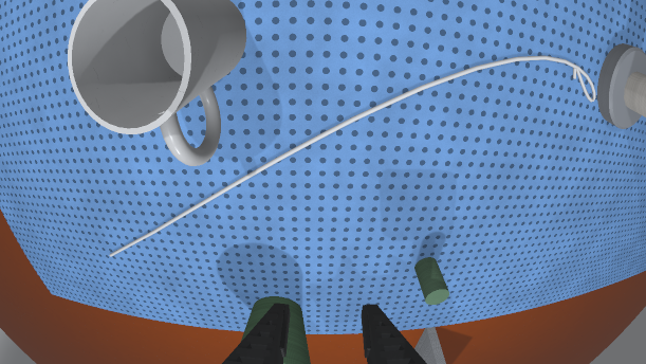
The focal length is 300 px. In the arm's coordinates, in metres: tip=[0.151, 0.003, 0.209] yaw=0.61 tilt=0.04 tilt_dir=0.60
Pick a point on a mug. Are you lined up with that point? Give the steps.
Mug: at (148, 59)
Going straight down, the gripper lands at: (320, 158)
Error right in the picture ≈ -0.114 m
Error up in the picture ≈ 0.090 m
Picture right, in the arm's axes = (cos(yaw), sin(yaw)) = (cos(0.61), sin(0.61)) = (0.820, 0.573)
Picture up, in the arm's axes = (-sin(yaw), cos(yaw)) = (-0.573, 0.820)
Move = error right × picture right + error up × picture up = -0.114 × (0.820, 0.573) + 0.090 × (-0.573, 0.820) = (-0.145, 0.008) m
Target = tip + move = (0.151, 0.003) + (-0.145, 0.008) = (0.006, 0.011) m
Distance to move = √((-0.145)² + 0.008²) = 0.145 m
Lined up (within 0.02 m)? 0.145 ≥ 0.02, so no
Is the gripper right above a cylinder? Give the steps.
Cylinder: at (431, 280)
Going straight down, the gripper lands at: (320, 158)
Error right in the picture ≈ 0.108 m
Error up in the picture ≈ -0.116 m
Picture right, in the arm's axes = (cos(yaw), sin(yaw)) = (cos(0.61), sin(0.61)) = (0.820, 0.573)
Picture up, in the arm's axes = (-sin(yaw), cos(yaw)) = (-0.573, 0.820)
Move = error right × picture right + error up × picture up = 0.108 × (0.820, 0.573) + (-0.116) × (-0.573, 0.820) = (0.155, -0.033) m
Target = tip + move = (0.151, 0.003) + (0.155, -0.033) = (0.306, -0.030) m
Distance to move = √(0.155² + (-0.033)²) = 0.158 m
Lined up (within 0.02 m)? 0.158 ≥ 0.02, so no
